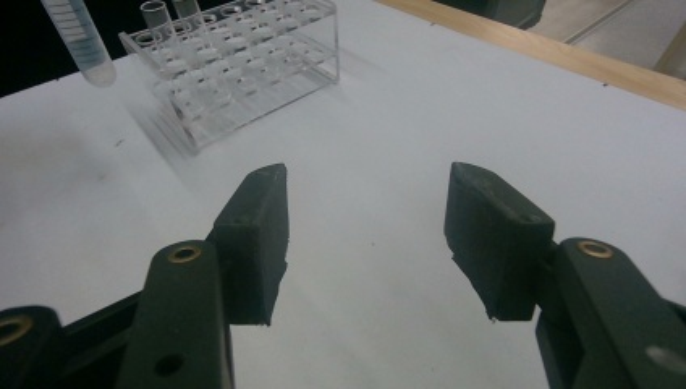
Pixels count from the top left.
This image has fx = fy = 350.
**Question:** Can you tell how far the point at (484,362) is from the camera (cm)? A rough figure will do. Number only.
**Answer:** 17

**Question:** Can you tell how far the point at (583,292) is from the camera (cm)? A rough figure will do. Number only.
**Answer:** 6

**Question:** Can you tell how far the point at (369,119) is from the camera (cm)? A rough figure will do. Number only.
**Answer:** 31

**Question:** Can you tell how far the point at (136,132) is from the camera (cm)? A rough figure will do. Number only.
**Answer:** 30

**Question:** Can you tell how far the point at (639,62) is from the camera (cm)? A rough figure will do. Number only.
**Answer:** 162

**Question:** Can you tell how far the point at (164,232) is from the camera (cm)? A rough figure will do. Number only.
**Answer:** 23

